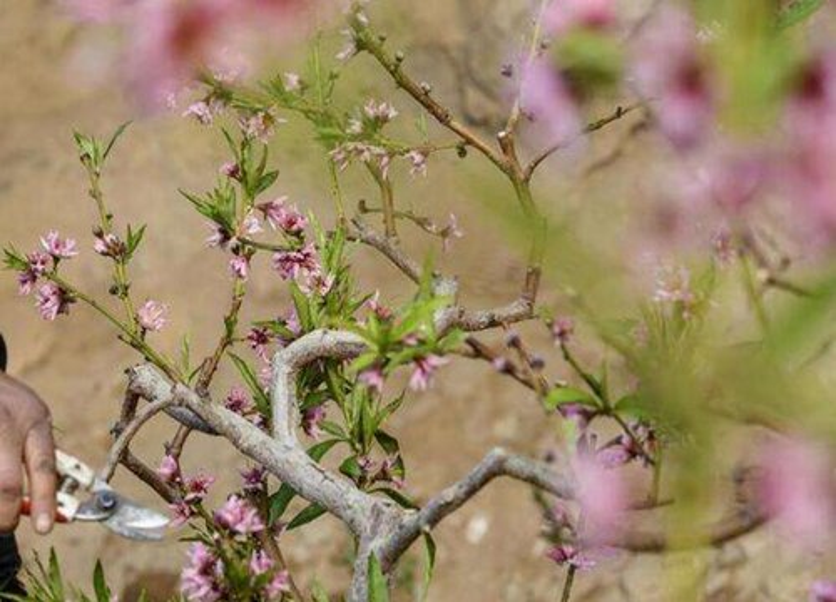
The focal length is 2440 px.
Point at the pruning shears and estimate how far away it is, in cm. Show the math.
Location: (101, 504)
Endpoints: (59, 484), (163, 534)
Apparent size = sqrt((163 - 59)^2 + (534 - 484)^2) = 115 px
True size: about 9.4 cm
Distance from the camera = focal length * true size / apparent size = 2440 * 9.4 / 115 = 199.4 cm
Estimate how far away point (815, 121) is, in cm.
135.8
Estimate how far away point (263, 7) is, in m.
1.409
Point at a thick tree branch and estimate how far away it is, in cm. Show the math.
Location: (266, 450)
Endpoints: (136, 367), (393, 510)
Apparent size = sqrt((393 - 136)^2 + (510 - 367)^2) = 294 px
True size: about 24.4 cm
Distance from the camera = focal length * true size / apparent size = 2440 * 24.4 / 294 = 202.5 cm
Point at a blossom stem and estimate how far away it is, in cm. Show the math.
Location: (119, 258)
Endpoints: (89, 164), (136, 331)
Apparent size = sqrt((136 - 89)^2 + (331 - 164)^2) = 173 px
True size: about 16.0 cm
Distance from the camera = focal length * true size / apparent size = 2440 * 16.0 / 173 = 225.7 cm
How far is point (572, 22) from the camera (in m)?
1.421
